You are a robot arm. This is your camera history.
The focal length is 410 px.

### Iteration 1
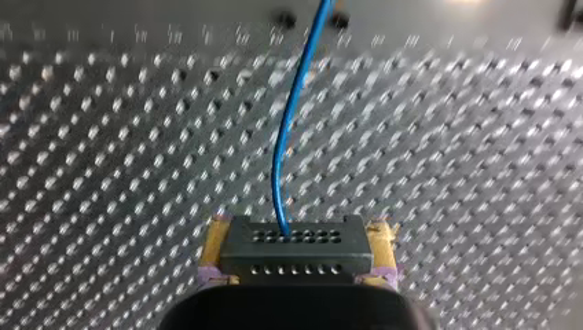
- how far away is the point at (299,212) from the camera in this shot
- 304 millimetres

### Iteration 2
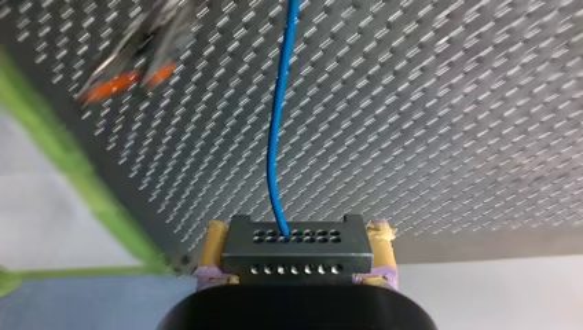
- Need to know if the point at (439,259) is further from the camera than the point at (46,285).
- No
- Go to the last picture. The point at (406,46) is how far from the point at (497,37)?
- 61 millimetres
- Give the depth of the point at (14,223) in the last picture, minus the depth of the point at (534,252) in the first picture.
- 209 millimetres
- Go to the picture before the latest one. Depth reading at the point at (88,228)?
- 313 millimetres
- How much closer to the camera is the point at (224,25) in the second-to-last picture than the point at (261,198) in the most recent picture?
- 203 millimetres
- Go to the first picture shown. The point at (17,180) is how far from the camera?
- 293 millimetres
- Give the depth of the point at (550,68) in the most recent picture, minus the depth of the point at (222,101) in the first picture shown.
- 41 millimetres
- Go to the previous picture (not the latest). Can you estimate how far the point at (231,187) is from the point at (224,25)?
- 109 millimetres
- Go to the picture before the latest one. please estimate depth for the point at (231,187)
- 294 millimetres
